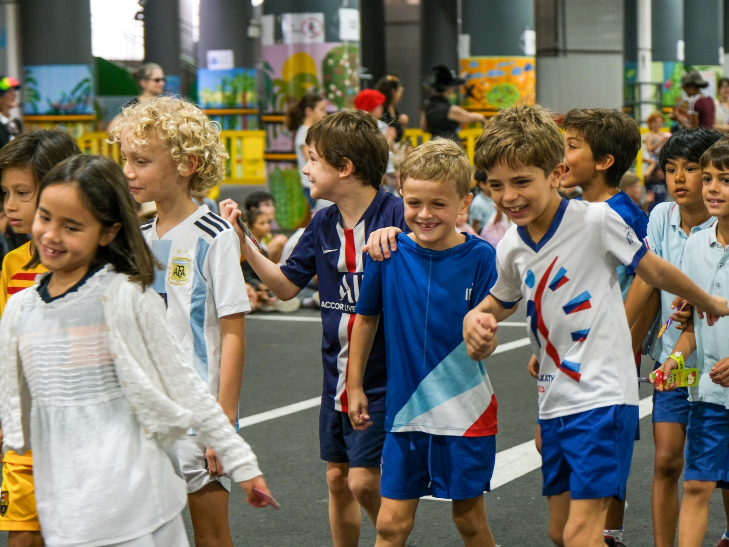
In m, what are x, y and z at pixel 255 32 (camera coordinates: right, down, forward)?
(-3.40, -7.52, 31.16)

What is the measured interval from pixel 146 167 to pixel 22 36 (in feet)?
43.0

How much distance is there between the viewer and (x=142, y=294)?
2.65 metres

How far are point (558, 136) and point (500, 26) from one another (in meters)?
18.0

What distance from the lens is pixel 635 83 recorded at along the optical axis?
2880cm

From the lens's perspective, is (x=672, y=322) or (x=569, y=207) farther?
(x=672, y=322)

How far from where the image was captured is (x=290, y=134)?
14.6 m

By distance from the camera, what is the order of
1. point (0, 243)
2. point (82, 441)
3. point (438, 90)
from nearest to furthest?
point (82, 441) → point (0, 243) → point (438, 90)

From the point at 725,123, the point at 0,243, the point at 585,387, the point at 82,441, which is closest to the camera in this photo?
the point at 82,441

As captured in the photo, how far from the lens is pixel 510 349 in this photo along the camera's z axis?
28.2 ft

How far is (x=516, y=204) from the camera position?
330cm

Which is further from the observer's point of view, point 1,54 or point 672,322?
point 1,54

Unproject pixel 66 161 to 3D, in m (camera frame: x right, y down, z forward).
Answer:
(-0.80, -0.30, 2.69)

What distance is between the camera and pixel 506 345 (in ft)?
28.9

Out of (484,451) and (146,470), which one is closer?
(146,470)

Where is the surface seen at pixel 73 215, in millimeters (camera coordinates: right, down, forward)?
(-760, -153, 2618)

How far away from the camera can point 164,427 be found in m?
2.60

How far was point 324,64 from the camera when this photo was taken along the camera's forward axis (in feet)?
47.9

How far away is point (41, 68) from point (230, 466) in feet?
45.2

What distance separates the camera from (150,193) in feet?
11.3

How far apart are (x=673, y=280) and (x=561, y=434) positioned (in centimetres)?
63

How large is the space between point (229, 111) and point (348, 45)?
12.2 meters

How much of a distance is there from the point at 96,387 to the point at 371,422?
1.30 m
